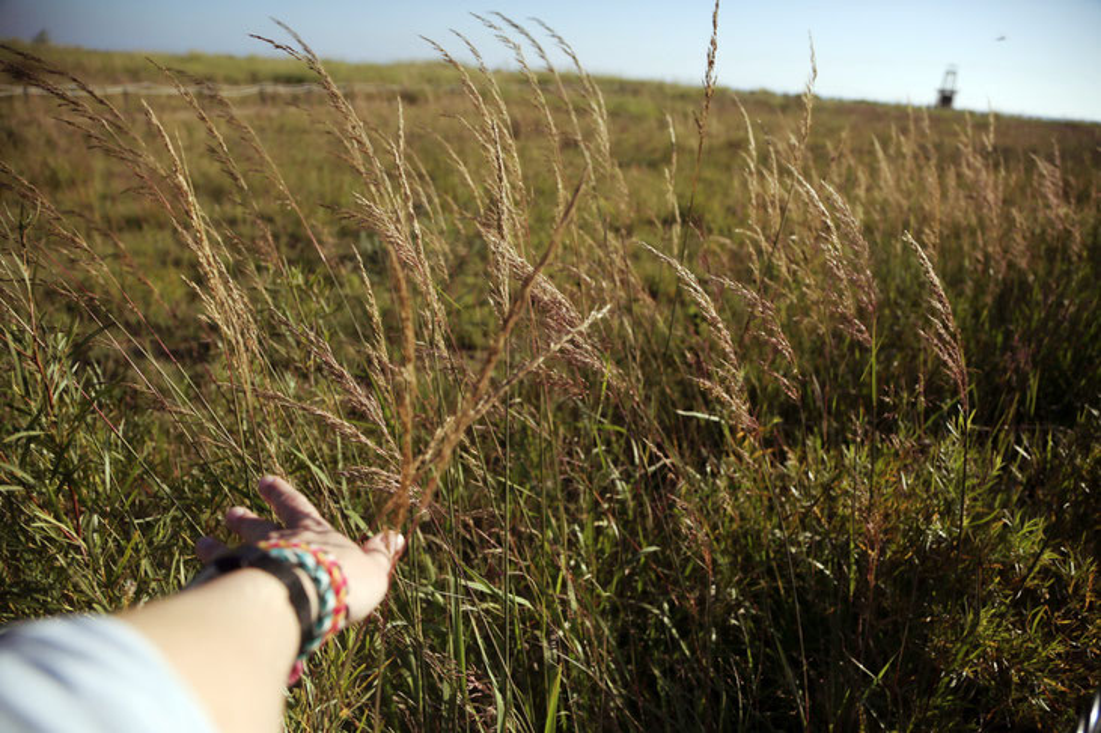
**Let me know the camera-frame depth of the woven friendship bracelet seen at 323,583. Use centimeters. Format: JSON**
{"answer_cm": 35.5}

